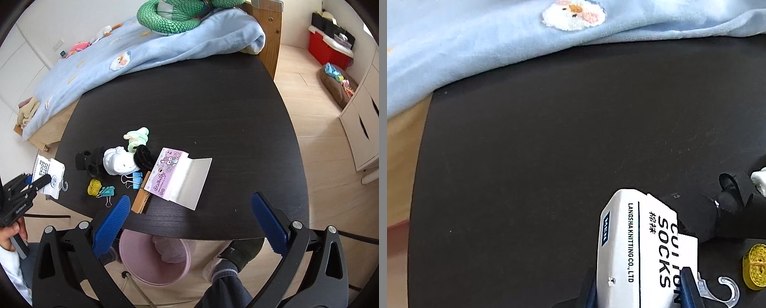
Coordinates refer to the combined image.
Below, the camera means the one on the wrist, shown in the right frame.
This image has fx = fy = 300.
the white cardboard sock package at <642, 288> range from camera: 8.9 cm
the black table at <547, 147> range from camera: 27.3 cm
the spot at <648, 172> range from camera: 23.9 cm
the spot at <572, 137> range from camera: 27.7 cm
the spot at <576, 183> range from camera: 24.2 cm
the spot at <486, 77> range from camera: 37.3 cm
